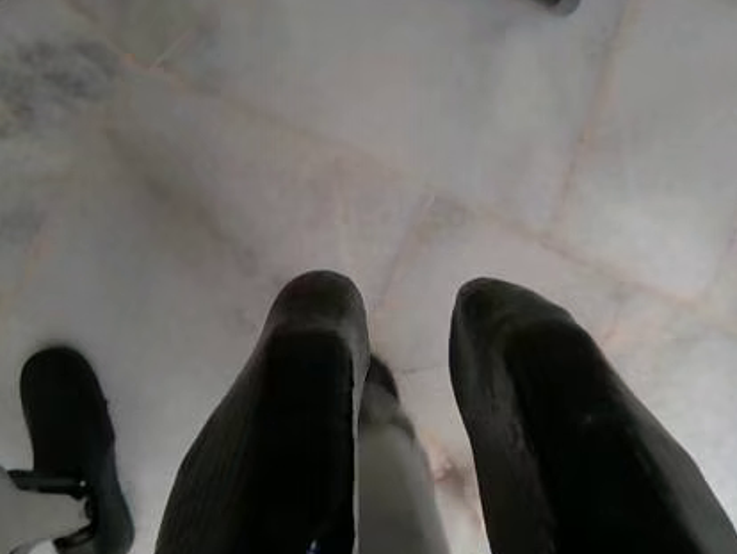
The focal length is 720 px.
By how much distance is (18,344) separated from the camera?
0.650 meters

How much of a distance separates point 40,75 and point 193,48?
0.484ft

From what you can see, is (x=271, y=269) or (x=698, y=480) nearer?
(x=698, y=480)

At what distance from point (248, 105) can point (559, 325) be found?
23.84 inches

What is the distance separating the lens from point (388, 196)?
2.136 ft

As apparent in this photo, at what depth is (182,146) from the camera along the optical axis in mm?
651

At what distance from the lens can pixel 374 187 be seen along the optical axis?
0.651m

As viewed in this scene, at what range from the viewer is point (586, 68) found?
2.138 ft

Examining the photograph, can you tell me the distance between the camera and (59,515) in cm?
50.7

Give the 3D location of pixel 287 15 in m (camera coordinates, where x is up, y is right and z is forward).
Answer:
(0.241, -0.075, 0.649)

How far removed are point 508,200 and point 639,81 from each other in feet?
0.529

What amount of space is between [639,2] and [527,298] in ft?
2.149

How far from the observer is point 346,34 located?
65.0 centimetres

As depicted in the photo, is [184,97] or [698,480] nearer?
[698,480]

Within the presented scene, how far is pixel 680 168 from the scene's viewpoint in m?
0.652

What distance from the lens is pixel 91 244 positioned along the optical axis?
65.0 cm

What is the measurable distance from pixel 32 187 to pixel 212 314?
207 millimetres

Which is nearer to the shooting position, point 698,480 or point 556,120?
point 698,480

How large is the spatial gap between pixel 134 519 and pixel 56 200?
0.300 meters

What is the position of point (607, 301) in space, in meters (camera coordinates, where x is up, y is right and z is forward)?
(-0.022, 0.213, 0.652)

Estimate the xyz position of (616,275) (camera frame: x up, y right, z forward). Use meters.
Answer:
(0.002, 0.221, 0.652)
